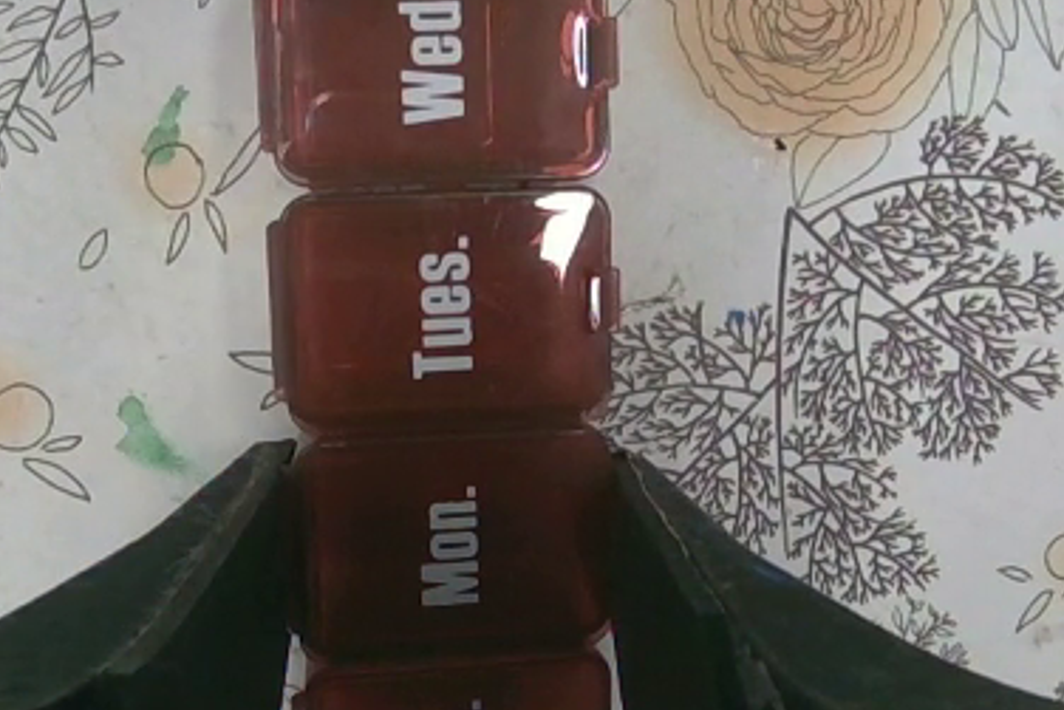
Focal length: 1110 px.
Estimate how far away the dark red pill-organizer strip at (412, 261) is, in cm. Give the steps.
Actual span: about 3.9 cm
Edge pixels: (269, 264), (608, 257)
Span in pixels = sqrt((608 - 269)^2 + (264 - 257)^2) = 339 px
Distance from the camera = focal length * actual span / span in pixels = 1110 * 3.9 / 339 = 12.8 cm
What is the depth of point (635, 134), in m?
0.149
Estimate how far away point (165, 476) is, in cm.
15.2
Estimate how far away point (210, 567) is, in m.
0.101
